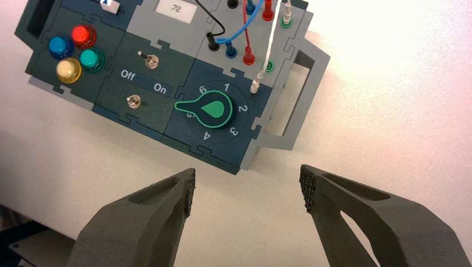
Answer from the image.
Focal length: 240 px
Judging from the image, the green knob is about 64 mm long.
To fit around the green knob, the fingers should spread 36 mm.
